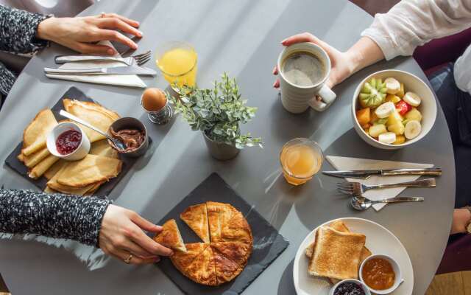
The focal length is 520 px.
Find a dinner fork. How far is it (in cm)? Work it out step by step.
Position in the image: (365, 187)
Edges: (337, 188), (436, 182)
Size in the image = sqrt((436 - 337)^2 + (188 - 182)^2) = 99 px
Actual size ≈ 17.7 cm
Depth = focal length * actual size / size in the image = 520 * 17.7 / 99 = 93.0 cm
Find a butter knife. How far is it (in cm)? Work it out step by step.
Position in the image: (384, 172)
Edges: (322, 172), (440, 171)
Size in the image = sqrt((440 - 322)^2 + (172 - 171)^2) = 118 px
Actual size ≈ 21.3 cm
Depth = focal length * actual size / size in the image = 520 * 21.3 / 118 = 93.9 cm
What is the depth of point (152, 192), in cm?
96.7
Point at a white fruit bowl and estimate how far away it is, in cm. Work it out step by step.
Position in the image: (408, 87)
Edges: (353, 125), (433, 93)
Size in the image = sqrt((433 - 353)^2 + (125 - 93)^2) = 86 px
Actual size ≈ 15.5 cm
Depth = focal length * actual size / size in the image = 520 * 15.5 / 86 = 93.7 cm
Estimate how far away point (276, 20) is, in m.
1.082
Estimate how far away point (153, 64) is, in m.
1.056
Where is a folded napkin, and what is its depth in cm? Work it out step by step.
Position in the image: (376, 178)
Edges: (325, 158), (417, 178)
Size in the image = sqrt((417 - 325)^2 + (178 - 158)^2) = 94 px
Actual size ≈ 17.2 cm
Depth = focal length * actual size / size in the image = 520 * 17.2 / 94 = 95.1 cm
